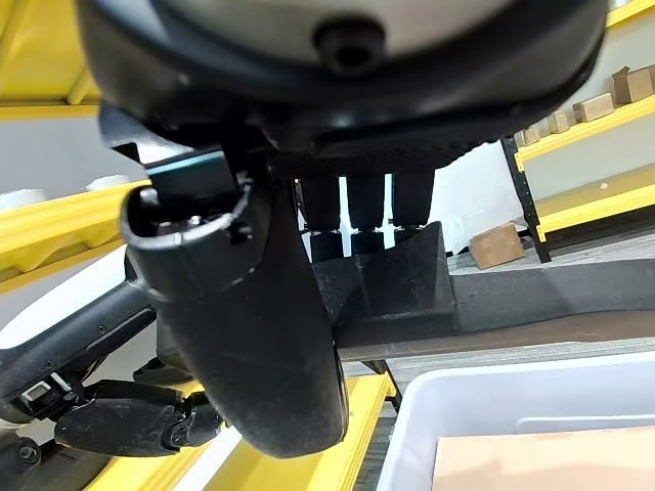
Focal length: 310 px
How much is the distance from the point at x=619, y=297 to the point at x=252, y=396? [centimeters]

10.8

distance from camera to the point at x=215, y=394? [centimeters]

7.1

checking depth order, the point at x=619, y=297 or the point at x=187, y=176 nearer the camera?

point at x=187, y=176

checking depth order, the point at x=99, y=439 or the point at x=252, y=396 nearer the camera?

point at x=252, y=396

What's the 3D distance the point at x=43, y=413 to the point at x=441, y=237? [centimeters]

20.8

